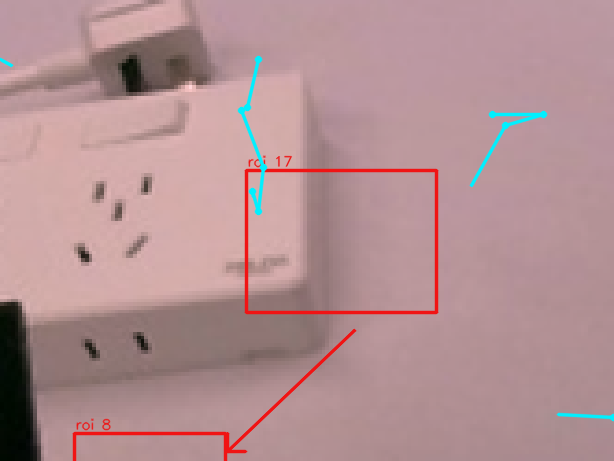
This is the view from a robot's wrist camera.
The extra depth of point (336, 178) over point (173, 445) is two inches.
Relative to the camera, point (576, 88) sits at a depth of twelve inches.
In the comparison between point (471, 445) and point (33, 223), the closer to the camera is point (471, 445).
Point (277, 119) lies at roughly eleven inches from the camera.
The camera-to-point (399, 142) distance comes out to twelve inches.
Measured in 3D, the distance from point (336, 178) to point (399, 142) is one inch.
